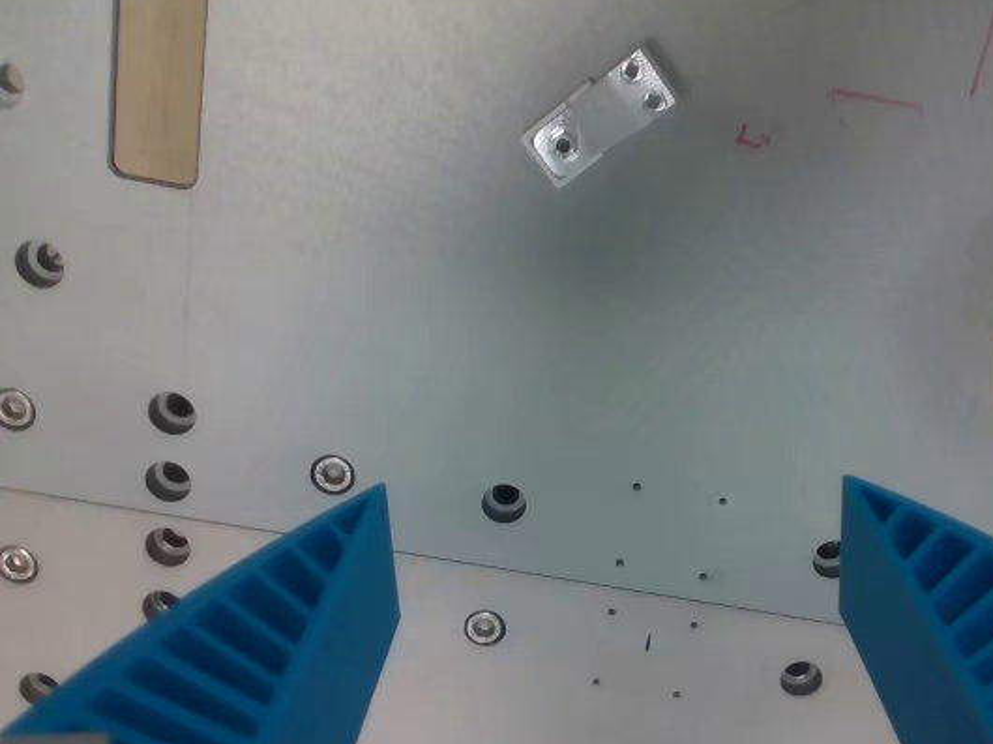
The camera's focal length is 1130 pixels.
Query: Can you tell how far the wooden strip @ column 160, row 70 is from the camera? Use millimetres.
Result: 401 millimetres
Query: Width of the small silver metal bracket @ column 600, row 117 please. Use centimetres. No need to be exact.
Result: 2 centimetres
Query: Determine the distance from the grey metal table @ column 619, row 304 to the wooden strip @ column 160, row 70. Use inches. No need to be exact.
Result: 7 inches
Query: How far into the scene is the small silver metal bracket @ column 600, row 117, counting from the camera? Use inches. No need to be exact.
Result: 15 inches
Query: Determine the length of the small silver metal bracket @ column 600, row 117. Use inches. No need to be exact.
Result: 2 inches
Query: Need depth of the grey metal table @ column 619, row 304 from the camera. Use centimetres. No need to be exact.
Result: 44 centimetres
